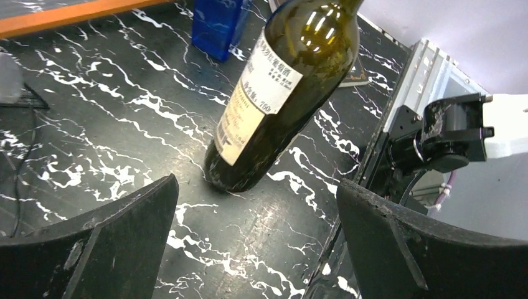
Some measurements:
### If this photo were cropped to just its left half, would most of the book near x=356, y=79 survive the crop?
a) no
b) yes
a) no

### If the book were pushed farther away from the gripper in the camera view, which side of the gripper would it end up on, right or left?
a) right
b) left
a) right

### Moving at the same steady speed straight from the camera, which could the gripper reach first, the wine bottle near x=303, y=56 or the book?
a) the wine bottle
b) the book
a) the wine bottle

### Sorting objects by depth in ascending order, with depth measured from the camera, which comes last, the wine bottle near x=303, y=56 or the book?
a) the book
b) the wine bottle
a) the book

